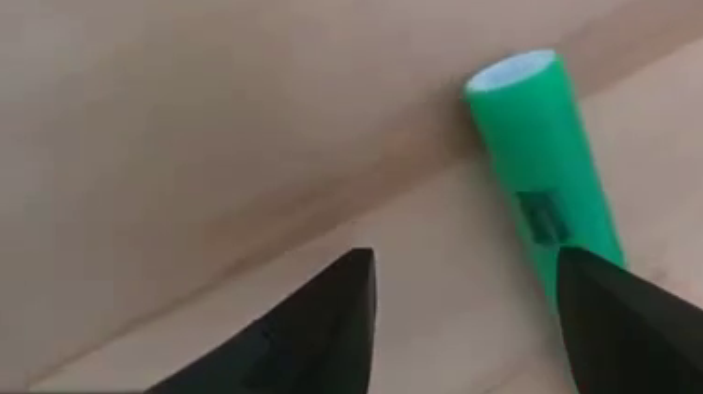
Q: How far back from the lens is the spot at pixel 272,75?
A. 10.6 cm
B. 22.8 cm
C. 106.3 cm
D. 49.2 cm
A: A. 10.6 cm
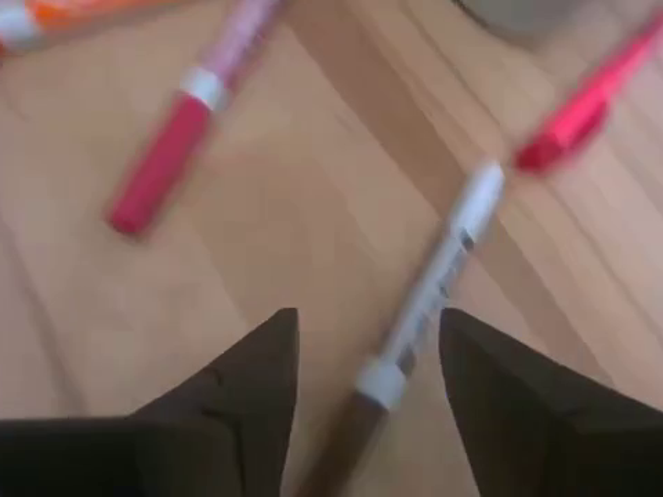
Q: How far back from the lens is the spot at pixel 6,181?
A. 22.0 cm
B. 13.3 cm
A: B. 13.3 cm
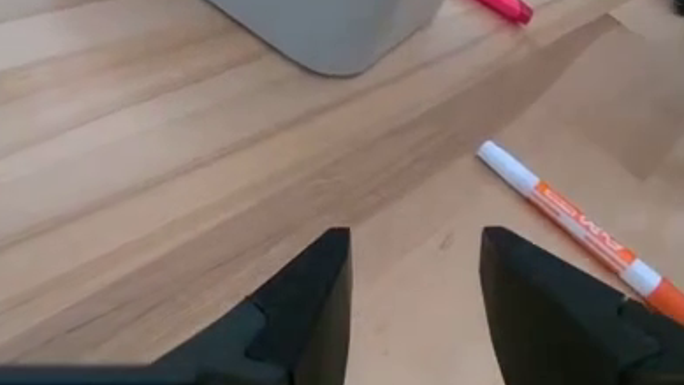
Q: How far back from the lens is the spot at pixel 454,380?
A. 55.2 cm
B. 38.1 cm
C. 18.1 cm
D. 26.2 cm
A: C. 18.1 cm
